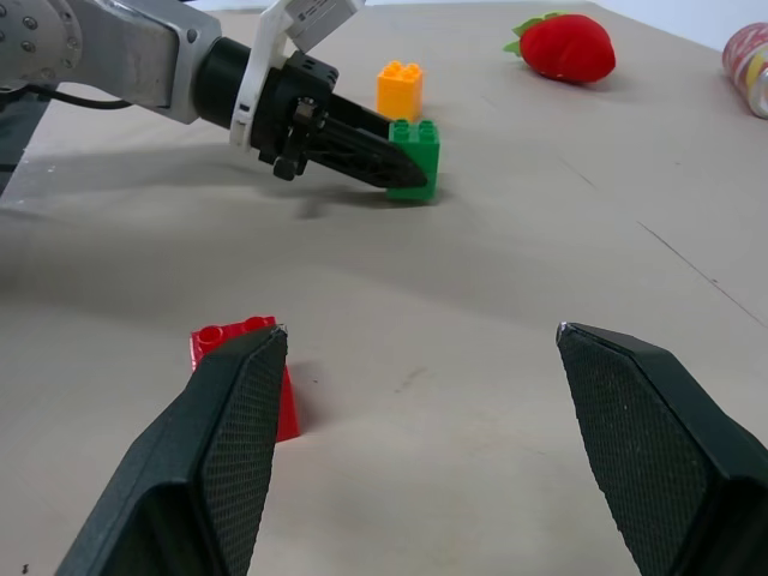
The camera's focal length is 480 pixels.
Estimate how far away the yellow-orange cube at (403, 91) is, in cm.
37.3
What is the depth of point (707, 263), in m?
0.267
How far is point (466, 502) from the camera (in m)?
0.159
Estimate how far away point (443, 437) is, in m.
0.179
